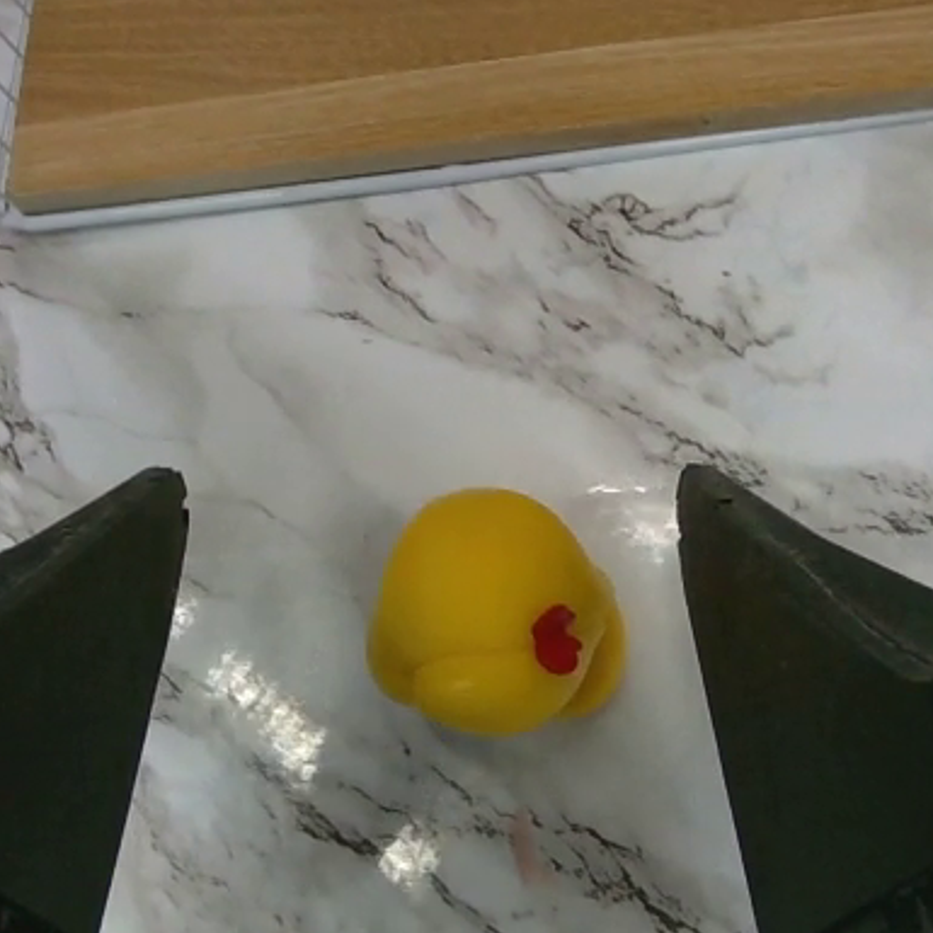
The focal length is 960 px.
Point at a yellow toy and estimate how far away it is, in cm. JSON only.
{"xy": [495, 631], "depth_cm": 13.1}
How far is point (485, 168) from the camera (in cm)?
21.3
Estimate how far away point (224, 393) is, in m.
0.210
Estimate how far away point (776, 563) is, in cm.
10.3
